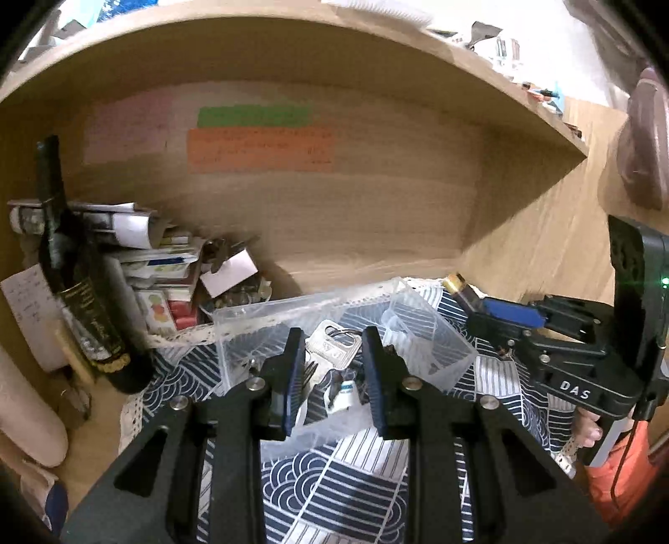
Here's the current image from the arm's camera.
Q: What is the depth value of the blue-and-white patterned cloth near (335,473) in metres?
A: I'd estimate 0.187 metres.
Q: does point (279,179) sit closer to the lens than point (351,243) does
(Y/N)
A: Y
Q: What's the range from the camera to point (433,178) in metres?
A: Estimated at 0.407 metres.
Q: Please verify whether the lens is less than 1 metre from point (425,201). (Y/N)
A: Y
Q: is point (514,112) nearer to camera compared to point (173,314)
(Y/N)
A: Y
